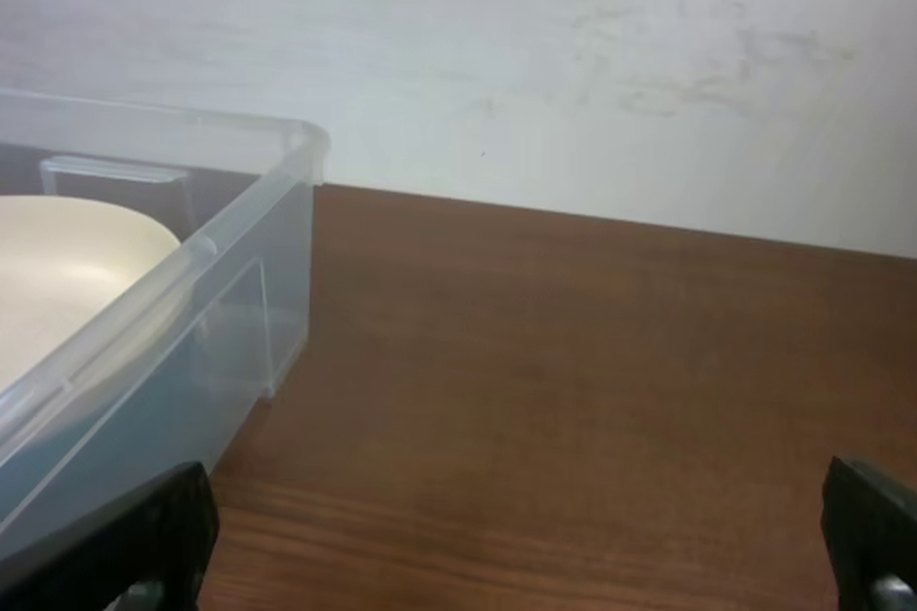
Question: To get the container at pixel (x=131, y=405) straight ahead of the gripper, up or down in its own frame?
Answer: The gripper should go down.

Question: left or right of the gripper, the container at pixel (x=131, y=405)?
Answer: My answer: left.

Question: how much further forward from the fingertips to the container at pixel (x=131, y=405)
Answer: Around 9.6 centimeters forward.

